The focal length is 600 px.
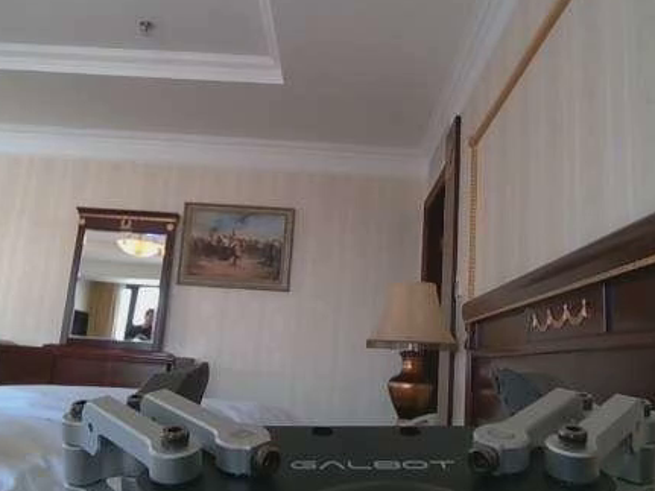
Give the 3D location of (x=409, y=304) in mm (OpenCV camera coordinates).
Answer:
(384, 276, 2799)

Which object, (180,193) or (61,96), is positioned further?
(180,193)

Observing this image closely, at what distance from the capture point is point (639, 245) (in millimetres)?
1050

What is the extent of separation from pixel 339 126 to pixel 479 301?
2.127m

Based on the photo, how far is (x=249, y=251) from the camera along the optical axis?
4.228 metres

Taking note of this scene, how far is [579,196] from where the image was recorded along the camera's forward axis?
1476mm

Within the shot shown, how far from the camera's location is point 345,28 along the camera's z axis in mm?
2856

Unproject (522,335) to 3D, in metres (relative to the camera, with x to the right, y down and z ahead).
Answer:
(0.561, 0.258, 1.722)

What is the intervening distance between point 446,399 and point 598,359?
1.800 metres

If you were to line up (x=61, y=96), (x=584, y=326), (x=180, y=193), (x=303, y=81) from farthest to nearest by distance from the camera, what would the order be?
(x=180, y=193)
(x=61, y=96)
(x=303, y=81)
(x=584, y=326)

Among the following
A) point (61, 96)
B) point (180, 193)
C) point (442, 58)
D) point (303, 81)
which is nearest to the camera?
point (442, 58)

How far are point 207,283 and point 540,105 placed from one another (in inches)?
113.01

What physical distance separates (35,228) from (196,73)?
1.819 meters

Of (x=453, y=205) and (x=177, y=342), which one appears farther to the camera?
(x=177, y=342)

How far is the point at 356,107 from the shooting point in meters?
3.710

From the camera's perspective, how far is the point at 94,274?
4173 mm

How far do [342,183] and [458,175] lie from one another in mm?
1342

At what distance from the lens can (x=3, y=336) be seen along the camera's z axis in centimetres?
413.2

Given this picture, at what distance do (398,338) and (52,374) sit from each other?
2226 mm

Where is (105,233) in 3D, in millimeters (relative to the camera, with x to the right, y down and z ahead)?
(-1581, -88, 4226)

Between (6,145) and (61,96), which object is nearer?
(61,96)

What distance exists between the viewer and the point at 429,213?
4071 millimetres

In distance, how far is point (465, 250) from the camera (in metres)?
2.788
